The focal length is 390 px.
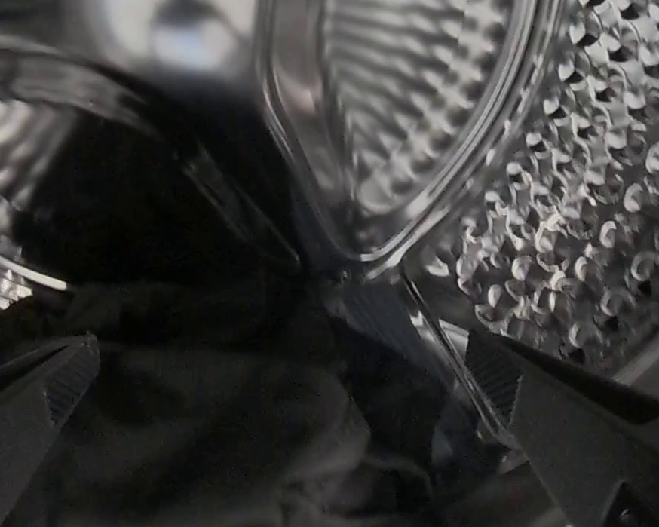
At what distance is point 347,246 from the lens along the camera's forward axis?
1.012 ft

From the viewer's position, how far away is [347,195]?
279 millimetres

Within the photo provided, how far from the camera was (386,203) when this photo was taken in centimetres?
29.7

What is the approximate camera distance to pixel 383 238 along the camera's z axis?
313 millimetres

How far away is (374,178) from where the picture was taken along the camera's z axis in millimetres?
282
